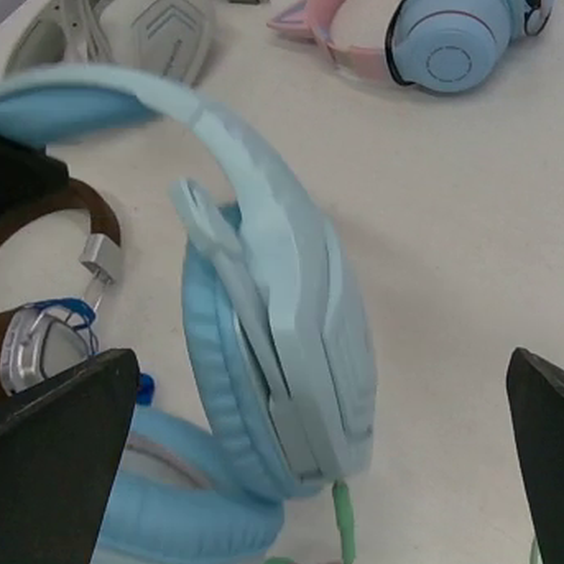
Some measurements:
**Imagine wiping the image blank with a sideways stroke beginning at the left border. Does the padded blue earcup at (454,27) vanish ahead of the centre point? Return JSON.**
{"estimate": "no"}

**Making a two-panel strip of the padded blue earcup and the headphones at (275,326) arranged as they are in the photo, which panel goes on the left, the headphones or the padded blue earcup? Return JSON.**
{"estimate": "the headphones"}

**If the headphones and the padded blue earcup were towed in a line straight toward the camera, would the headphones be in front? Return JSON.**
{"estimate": "yes"}

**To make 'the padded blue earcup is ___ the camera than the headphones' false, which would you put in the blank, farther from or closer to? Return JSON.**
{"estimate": "closer to"}

